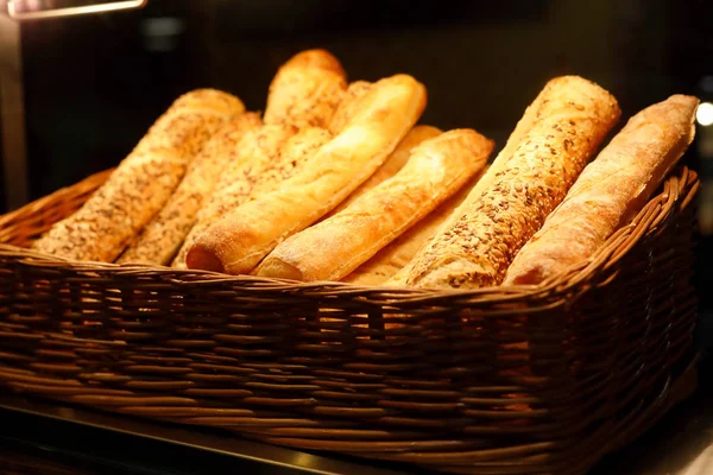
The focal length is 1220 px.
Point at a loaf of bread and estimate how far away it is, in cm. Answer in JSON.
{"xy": [380, 210], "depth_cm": 103.2}
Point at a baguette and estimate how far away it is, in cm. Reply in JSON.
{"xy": [315, 182], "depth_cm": 109.4}
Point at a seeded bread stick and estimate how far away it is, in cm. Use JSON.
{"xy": [518, 188], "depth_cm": 98.3}
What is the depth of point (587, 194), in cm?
94.5
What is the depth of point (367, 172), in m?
1.121
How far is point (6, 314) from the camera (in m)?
1.073
